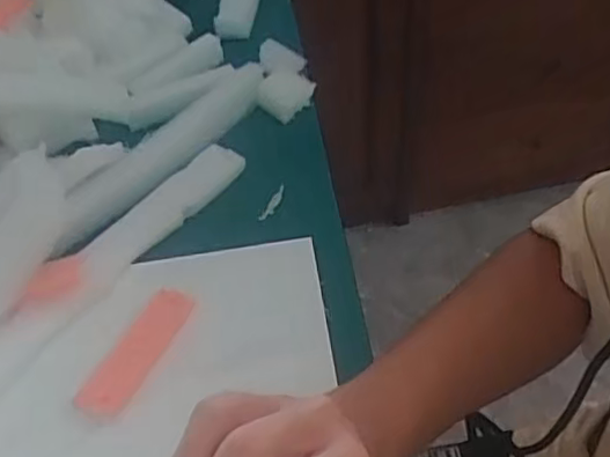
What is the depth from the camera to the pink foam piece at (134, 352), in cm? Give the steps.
Opposite edges: (185, 293), (89, 414)
True size across the line of sight ≈ 9.1 cm
Size in pixels = √((185 - 89)² + (414 - 293)²) = 154 px
Focal length ≈ 720 px
Depth = focal length · true size / size in pixels = 720 · 9.1 / 154 = 42.5 cm
